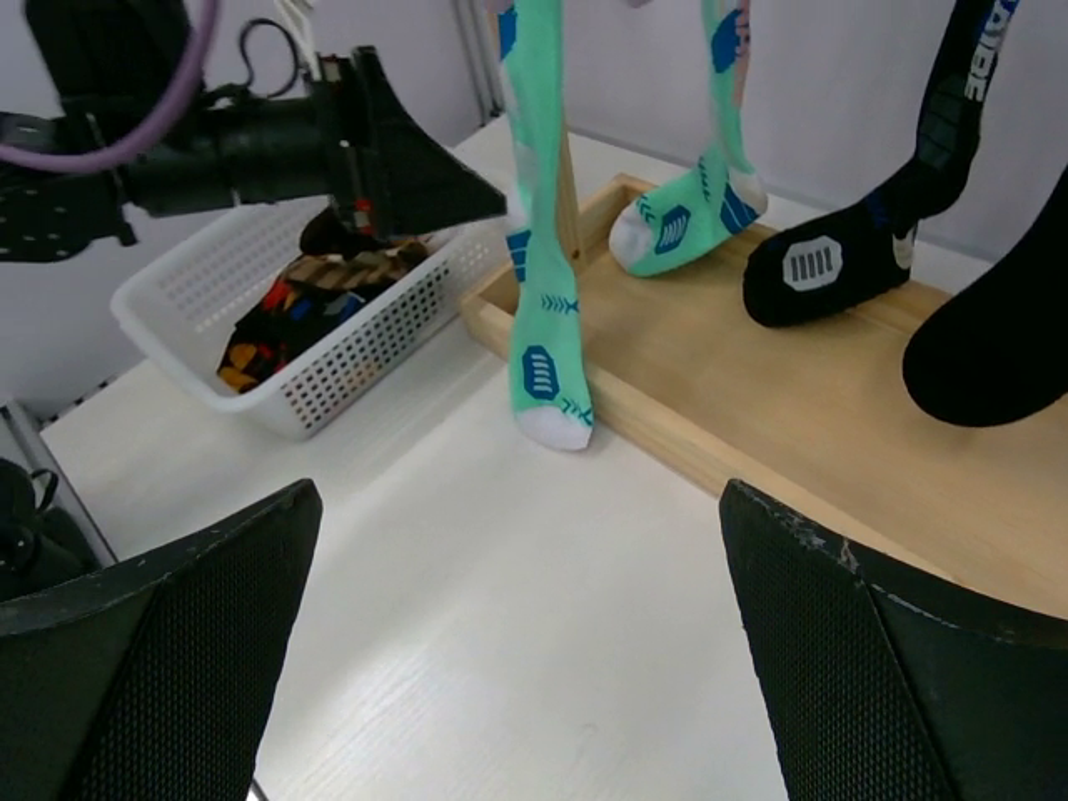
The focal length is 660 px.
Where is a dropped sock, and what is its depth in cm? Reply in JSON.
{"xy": [840, 259], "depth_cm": 52.8}
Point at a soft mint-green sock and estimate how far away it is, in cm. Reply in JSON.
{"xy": [688, 216], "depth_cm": 61.0}
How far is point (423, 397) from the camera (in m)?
0.605
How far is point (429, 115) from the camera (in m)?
0.921
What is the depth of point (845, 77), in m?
0.598
